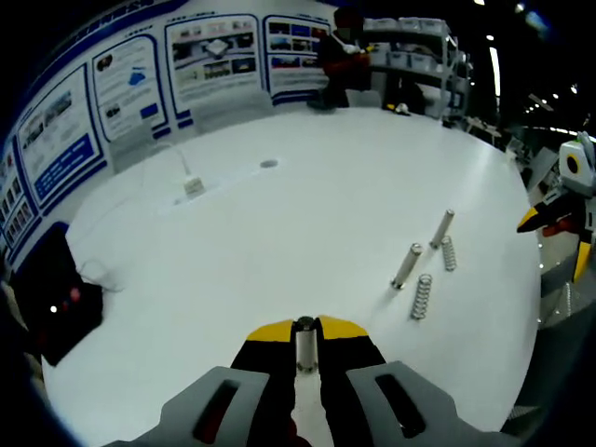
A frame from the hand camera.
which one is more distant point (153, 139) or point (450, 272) point (153, 139)
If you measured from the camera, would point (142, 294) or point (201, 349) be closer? point (201, 349)
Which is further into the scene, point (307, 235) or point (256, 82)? point (256, 82)
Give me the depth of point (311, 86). 197.7 cm
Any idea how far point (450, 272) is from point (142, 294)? 38.3 cm
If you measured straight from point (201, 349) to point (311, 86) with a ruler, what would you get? 262.3 cm
